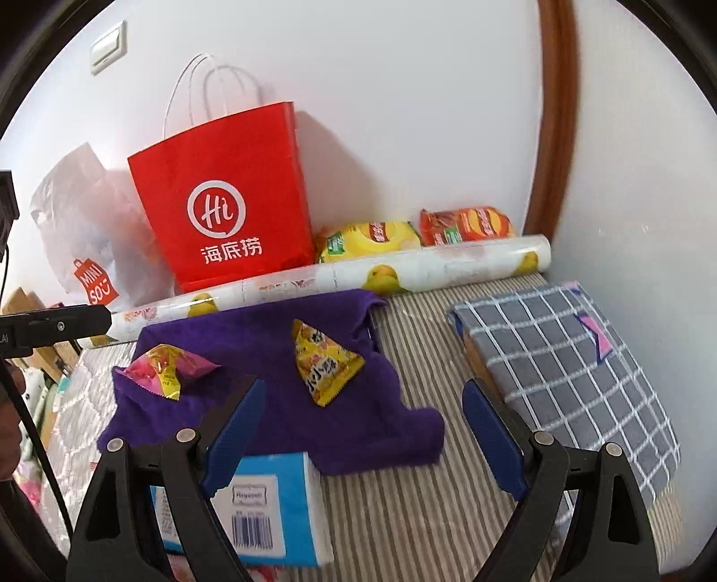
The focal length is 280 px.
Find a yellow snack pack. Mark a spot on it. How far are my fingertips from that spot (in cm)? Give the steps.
Where the fingertips would meet: pixel (366, 381), depth ~ 12.9 cm
Yellow snack pack: pixel (364, 239), depth ~ 41.9 cm
Ahead = object depth - fingertip depth = 41.9 - 12.9 = 29.0 cm
Right of the fingertips ~ -0.1 cm
Down from the fingertips ~ -13.8 cm
Distance = sqrt(ahead**2 + right**2 + down**2) = sqrt(29.0**2 + (-0.1)**2 + (-13.8)**2) = 32.1 cm
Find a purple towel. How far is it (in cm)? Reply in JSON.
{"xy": [367, 429], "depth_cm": 24.1}
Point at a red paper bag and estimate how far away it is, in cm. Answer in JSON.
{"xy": [220, 189], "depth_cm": 28.7}
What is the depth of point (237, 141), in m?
0.255
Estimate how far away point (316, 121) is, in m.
0.353
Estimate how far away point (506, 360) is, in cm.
24.9
